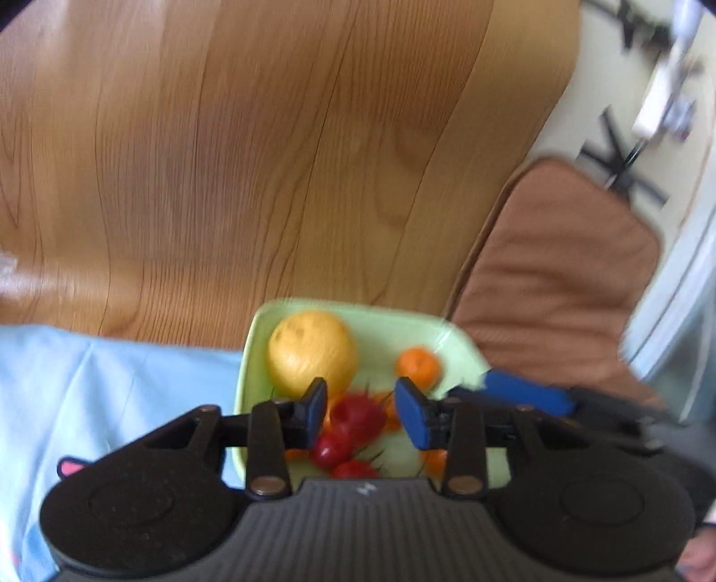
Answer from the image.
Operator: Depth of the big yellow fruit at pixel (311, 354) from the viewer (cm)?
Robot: Depth: 20.0 cm.
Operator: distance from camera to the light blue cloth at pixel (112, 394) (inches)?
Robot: Its depth is about 6.9 in.
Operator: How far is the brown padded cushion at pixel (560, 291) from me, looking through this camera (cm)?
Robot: It's 33.4 cm away.
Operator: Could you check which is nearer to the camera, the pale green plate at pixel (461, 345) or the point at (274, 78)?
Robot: Looks like the point at (274, 78).
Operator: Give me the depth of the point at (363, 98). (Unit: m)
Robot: Estimated at 0.193 m.
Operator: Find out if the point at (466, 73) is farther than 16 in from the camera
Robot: No
